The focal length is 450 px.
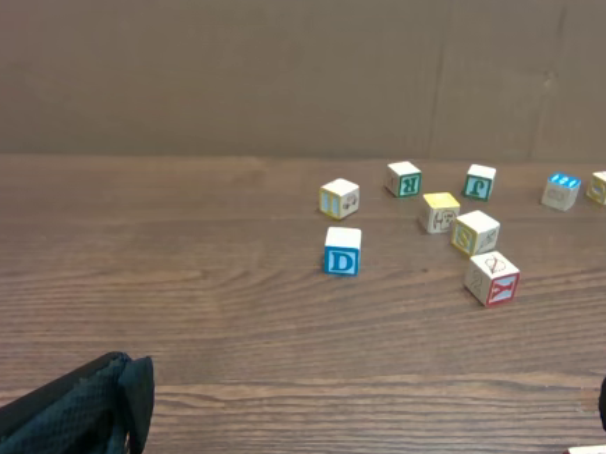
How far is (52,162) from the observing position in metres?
0.610

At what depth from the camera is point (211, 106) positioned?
0.597 m

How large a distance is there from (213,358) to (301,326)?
2.58 inches

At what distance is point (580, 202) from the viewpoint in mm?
500

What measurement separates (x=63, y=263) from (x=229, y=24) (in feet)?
1.053

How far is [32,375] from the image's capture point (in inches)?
12.38

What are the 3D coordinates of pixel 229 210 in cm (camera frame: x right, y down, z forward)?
(-7.6, -1.7, 49.5)

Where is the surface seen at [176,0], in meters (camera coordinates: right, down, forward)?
(-0.143, -0.259, 0.534)

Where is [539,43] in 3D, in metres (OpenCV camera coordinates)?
(0.295, -0.229, 0.526)

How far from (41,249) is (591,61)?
2.143ft

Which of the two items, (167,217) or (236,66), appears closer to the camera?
(167,217)

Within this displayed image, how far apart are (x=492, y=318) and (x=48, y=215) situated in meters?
0.443

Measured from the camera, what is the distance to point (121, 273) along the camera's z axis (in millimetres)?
405

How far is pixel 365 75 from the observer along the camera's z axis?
1.847 ft

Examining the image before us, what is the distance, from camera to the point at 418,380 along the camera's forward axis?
29.4 cm

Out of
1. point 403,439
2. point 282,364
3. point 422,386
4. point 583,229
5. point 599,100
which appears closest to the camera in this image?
point 403,439

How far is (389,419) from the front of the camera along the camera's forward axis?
0.887 feet

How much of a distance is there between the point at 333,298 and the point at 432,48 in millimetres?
353

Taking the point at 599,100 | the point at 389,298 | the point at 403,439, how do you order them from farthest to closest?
1. the point at 599,100
2. the point at 389,298
3. the point at 403,439

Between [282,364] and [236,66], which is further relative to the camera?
[236,66]

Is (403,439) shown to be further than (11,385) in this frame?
No

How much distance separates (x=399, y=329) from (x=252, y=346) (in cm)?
10.7

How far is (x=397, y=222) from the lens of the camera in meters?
0.471
